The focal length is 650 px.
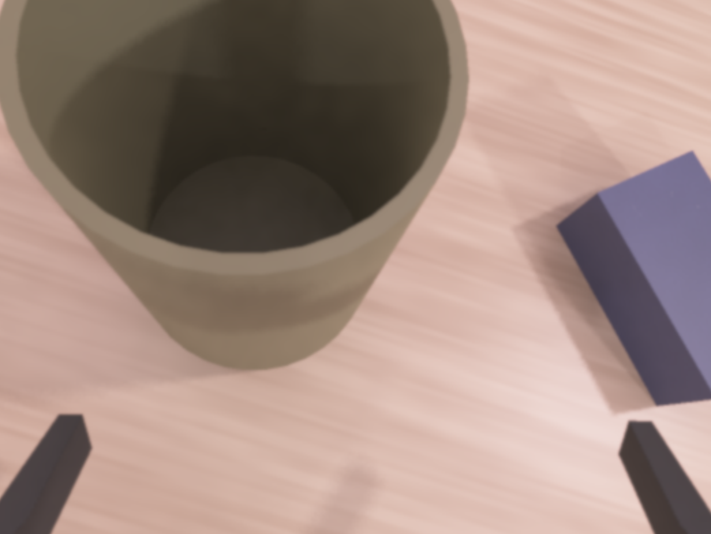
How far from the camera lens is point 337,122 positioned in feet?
0.55

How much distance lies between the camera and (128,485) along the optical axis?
0.18 m

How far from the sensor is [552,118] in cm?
22.7

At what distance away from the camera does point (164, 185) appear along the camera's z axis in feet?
0.62

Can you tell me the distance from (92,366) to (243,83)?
0.296 ft

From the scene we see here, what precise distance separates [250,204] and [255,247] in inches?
0.56

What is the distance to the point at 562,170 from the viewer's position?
222 millimetres

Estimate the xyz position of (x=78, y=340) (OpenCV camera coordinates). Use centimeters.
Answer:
(-7.9, 2.1, 18.6)

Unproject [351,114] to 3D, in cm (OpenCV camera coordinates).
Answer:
(-0.1, -3.7, 16.0)

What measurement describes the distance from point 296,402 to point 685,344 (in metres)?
0.11

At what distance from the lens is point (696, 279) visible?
18.5 centimetres

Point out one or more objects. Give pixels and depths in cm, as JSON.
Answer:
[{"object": "block", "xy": [680, 283], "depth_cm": 18.4}, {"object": "mug", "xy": [235, 127], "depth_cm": 18.5}]

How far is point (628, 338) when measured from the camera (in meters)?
0.20

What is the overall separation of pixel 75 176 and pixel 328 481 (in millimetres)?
111

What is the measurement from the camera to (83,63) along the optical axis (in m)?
0.12
